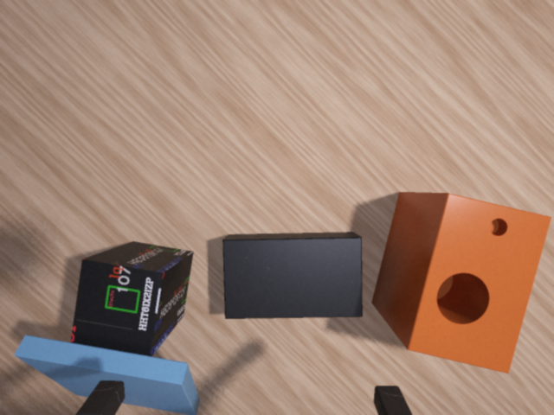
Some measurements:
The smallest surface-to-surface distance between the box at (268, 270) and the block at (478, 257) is 0.012 meters.
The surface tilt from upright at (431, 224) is 0 degrees.
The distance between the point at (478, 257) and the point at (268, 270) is 0.118 meters.
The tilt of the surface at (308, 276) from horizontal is 0 degrees.
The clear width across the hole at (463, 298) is 0.026 meters.
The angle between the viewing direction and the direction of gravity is 3 degrees.
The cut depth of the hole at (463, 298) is 0.040 meters.
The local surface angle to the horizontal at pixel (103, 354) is 42 degrees.
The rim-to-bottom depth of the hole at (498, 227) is 0.008 meters.
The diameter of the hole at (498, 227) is 0.009 meters.
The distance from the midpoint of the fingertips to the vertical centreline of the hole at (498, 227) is 0.135 meters.
